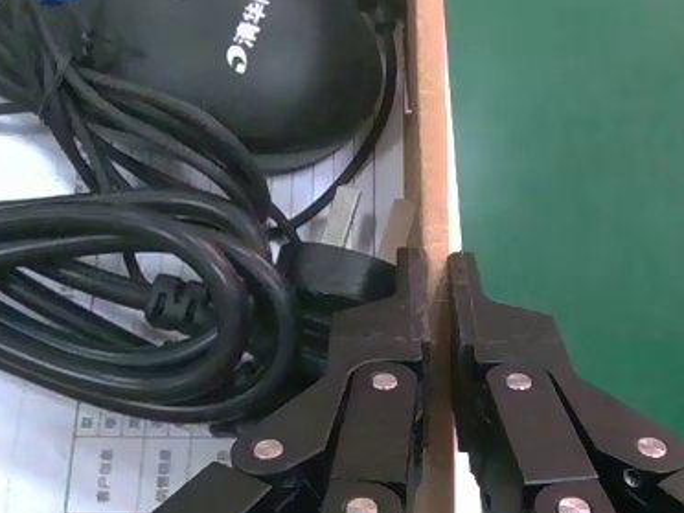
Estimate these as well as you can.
Based on this photo, what's the distance between the spot at (490, 333) and the spot at (274, 477)?
1: 8.0 cm
2: 2.5 cm
3: 4.5 cm

3

The spot at (469, 324) is it farther from camera than the spot at (274, 477)?
1: No
2: Yes

2

Let me know the depth of the spot at (554, 392).
1: 21.9 cm
2: 10.8 cm

2

What's the spatial distance between the spot at (37, 70) and the spot at (554, 392)?
1: 157.8 cm
2: 16.2 cm
3: 73.9 cm
4: 34.6 cm

2

Depth-wise, the spot at (89, 116) or the spot at (552, 412): which comes first?
1: the spot at (89, 116)
2: the spot at (552, 412)

2

